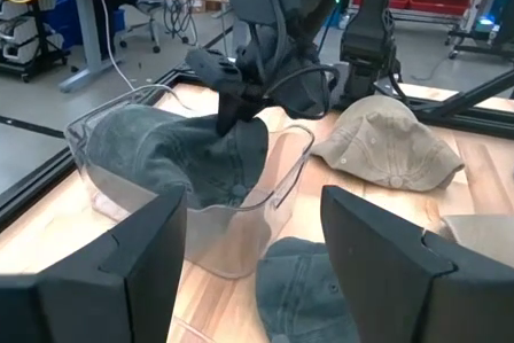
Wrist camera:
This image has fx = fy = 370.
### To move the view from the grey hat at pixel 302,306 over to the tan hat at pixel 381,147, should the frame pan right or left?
right

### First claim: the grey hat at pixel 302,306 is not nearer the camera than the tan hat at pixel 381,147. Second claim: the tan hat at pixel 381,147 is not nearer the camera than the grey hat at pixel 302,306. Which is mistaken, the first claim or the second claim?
the first claim

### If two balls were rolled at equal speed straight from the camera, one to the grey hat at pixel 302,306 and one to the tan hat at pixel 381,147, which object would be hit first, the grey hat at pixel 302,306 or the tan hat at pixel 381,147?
the grey hat

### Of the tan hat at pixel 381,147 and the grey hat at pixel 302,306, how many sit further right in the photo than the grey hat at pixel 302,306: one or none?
one

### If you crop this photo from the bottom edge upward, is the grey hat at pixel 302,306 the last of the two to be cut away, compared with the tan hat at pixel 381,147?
no

